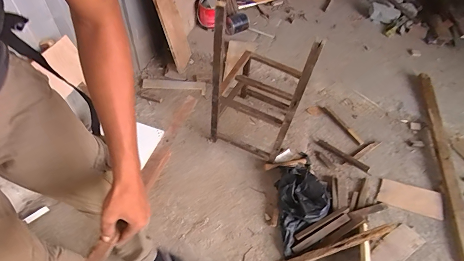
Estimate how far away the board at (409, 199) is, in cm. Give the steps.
Edges: (378, 189), (443, 208)
Physical size ≈ 31.4 cm
Apparent size = √((443 - 378)² + (208 - 189)²) = 68 px
Focal length ≈ 290 px
Depth = focal length · physical size / apparent size = 290 · 31.4 / 68 = 133.9 cm
